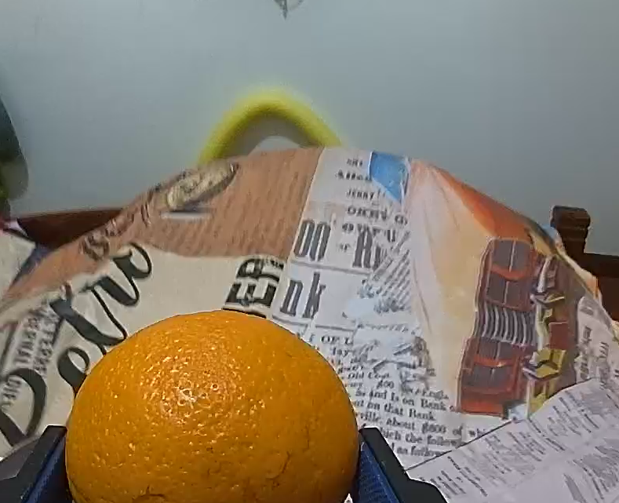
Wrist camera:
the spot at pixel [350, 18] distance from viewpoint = 48.3 in.
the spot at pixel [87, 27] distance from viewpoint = 50.2 in.
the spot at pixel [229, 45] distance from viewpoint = 50.9 in.
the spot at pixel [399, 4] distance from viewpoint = 47.0 in.
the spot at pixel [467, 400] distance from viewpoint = 12.2 in.
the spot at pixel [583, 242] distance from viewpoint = 30.3 in.
